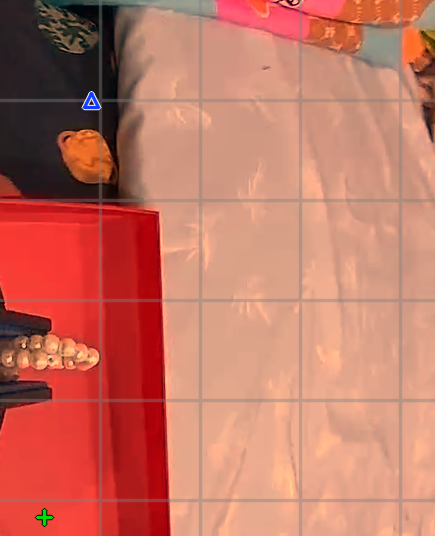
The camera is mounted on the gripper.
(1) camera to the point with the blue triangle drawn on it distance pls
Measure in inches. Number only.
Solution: 11.7
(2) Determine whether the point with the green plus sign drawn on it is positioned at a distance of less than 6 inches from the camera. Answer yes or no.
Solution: no
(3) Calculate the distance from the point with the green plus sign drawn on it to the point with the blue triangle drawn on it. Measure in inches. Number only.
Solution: 10.4
